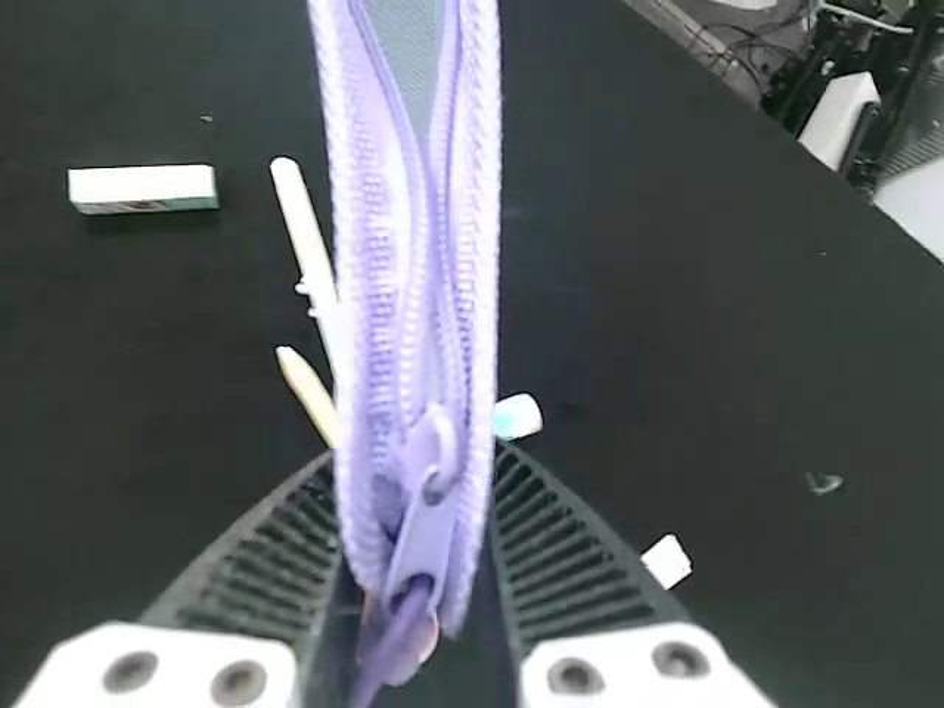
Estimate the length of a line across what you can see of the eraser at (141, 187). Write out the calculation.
True size ≈ 2.2 cm
Opposite edges: (141, 167), (143, 213)
Size in pixels = sqrt((143 - 141)^2 + (213 - 167)^2) = 46 px
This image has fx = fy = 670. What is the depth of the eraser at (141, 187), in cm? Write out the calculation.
Depth = focal length * true size / size in pixels = 670 * 2.2 / 46 = 32.0 cm
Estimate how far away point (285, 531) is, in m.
0.100
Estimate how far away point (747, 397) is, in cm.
38.7
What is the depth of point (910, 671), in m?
0.377
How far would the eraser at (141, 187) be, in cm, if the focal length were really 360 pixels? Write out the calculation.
Depth = focal length * true size / size in pixels = 360 * 2.2 / 46 = 17.2 cm
